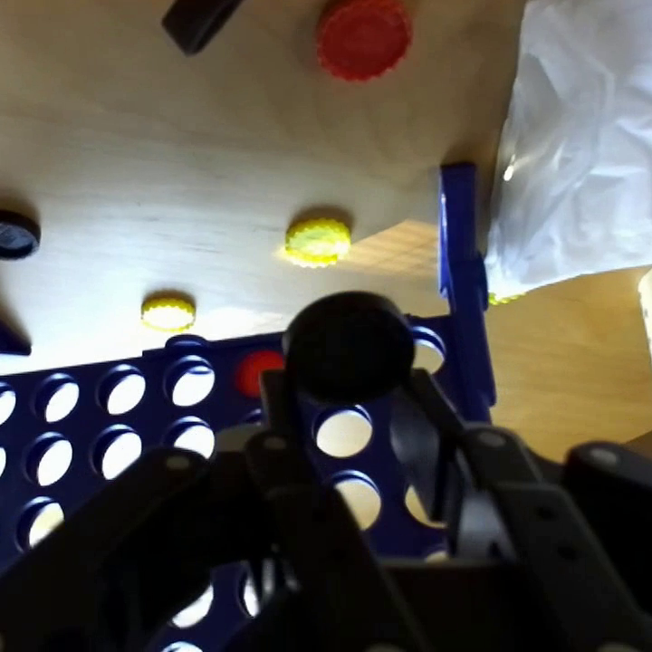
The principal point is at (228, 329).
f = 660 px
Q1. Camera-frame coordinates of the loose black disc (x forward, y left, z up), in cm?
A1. (31.1, 10.4, 4.5)

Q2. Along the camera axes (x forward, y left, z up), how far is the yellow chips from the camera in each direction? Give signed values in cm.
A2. (32.0, -4.3, 4.2)

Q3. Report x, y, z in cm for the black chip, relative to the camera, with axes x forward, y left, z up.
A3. (17.0, -3.0, -0.5)

